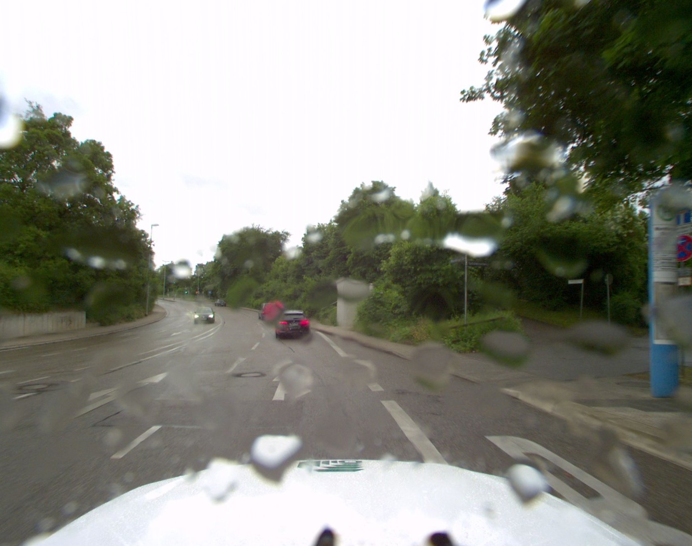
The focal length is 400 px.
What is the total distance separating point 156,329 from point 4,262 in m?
9.73

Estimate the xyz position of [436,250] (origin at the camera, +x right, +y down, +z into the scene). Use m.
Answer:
(4.07, -0.98, 18.53)

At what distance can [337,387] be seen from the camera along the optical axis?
796 centimetres

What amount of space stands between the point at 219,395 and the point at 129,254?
81.7 ft

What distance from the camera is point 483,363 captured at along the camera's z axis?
11240mm

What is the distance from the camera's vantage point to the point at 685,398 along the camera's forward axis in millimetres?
6626

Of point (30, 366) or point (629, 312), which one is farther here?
point (629, 312)

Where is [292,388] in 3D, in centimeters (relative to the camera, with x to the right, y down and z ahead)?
(-109, 231, 772)

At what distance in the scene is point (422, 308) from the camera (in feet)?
64.3

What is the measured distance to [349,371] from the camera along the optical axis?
9995mm

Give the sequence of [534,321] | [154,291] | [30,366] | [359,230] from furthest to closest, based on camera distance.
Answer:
[154,291] → [359,230] → [534,321] → [30,366]

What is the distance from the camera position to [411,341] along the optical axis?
16696 mm

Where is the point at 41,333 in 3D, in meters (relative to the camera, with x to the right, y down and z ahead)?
(-17.86, 3.48, 21.98)

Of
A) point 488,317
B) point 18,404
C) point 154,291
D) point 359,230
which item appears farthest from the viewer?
point 154,291

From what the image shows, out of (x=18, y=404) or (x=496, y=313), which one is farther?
(x=496, y=313)

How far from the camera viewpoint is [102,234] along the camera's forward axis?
1016 inches

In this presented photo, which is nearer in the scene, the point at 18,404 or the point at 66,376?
the point at 18,404

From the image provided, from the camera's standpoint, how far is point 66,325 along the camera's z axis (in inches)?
963

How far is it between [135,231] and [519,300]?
92.4ft

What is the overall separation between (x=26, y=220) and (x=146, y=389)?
840 inches

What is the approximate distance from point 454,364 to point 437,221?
9729 millimetres

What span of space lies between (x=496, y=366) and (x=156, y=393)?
335 inches

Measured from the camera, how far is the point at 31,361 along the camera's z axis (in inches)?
472
